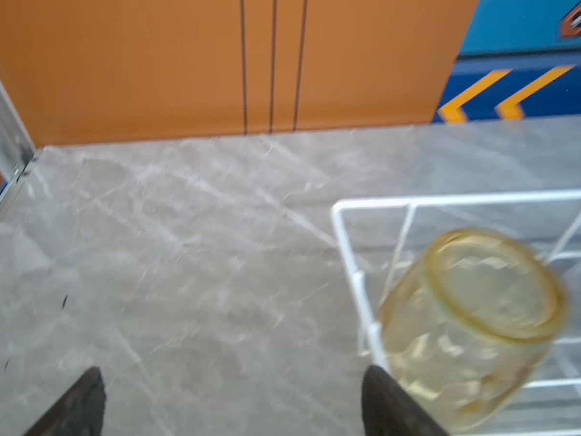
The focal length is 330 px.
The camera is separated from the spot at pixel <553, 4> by 43.4cm.
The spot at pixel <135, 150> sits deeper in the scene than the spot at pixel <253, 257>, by 9.3cm.
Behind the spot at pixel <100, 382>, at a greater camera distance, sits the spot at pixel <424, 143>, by 37.6cm.
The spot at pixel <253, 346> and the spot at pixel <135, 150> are 29.6cm apart.
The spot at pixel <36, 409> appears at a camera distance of 21.6cm.
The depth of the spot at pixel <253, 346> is 26.5cm.
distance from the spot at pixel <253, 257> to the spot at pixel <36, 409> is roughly 20.3cm
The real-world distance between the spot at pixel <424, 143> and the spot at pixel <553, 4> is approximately 20.0cm.
